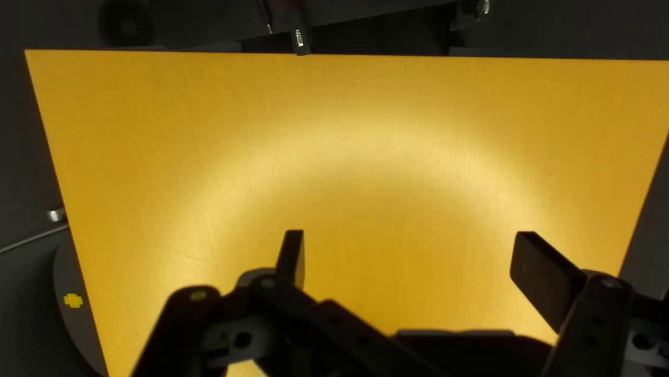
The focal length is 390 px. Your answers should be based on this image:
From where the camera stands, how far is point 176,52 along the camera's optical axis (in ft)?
1.776

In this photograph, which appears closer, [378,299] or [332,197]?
[332,197]

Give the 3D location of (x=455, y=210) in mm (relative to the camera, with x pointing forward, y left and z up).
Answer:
(629, -195, -36)

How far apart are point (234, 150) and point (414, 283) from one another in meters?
0.379

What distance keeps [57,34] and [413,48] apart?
494mm

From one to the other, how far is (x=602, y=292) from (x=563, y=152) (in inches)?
21.90

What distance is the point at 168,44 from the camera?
1.748 feet

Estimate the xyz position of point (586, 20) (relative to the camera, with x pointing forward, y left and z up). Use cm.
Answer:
(54.8, -35.5, 23.6)

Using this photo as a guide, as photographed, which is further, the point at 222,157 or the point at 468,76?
the point at 222,157

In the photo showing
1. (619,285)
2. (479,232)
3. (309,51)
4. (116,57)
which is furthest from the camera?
(479,232)

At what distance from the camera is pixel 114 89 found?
1.841 feet

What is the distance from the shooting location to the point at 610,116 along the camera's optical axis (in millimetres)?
567

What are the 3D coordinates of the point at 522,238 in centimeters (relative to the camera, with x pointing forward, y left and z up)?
(15.2, -7.4, -2.0)

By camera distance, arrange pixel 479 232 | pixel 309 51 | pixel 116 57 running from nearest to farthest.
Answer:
pixel 309 51 < pixel 116 57 < pixel 479 232

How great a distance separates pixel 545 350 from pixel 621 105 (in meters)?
0.616

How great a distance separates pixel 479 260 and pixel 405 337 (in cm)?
61.9

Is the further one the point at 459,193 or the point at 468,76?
the point at 459,193

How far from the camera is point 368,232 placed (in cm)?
64.4

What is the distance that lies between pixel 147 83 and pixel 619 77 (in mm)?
666

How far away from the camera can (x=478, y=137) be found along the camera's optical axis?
1.912ft

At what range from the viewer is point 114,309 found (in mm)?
698

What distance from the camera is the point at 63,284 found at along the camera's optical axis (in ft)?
2.372

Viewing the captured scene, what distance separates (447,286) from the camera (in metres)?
0.684
